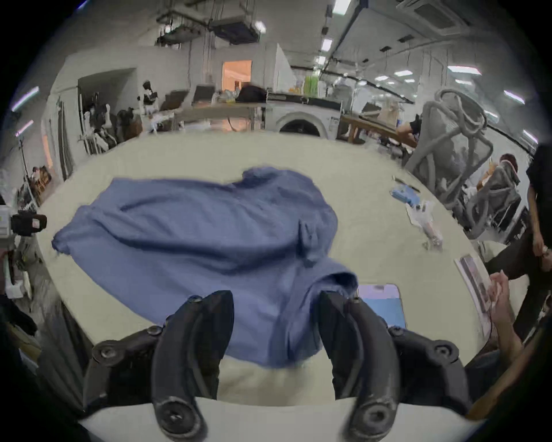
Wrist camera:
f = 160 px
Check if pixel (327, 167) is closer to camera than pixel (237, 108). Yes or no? Yes.
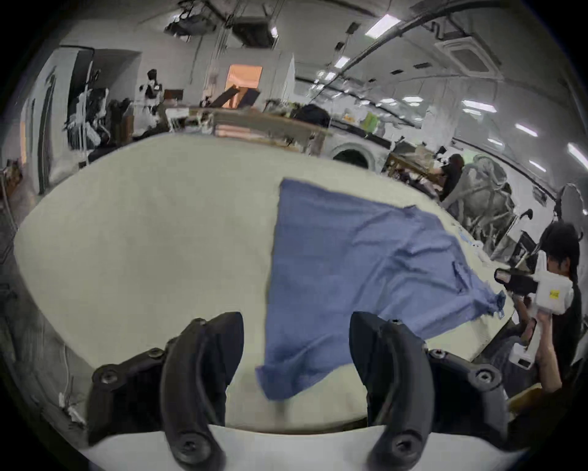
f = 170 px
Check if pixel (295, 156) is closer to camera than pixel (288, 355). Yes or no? No.
